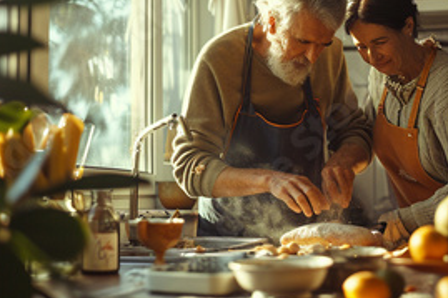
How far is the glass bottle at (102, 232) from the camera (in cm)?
144.4
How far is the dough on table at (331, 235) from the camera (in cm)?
178.4
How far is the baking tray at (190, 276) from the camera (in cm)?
120.8
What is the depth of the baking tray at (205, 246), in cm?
193.5
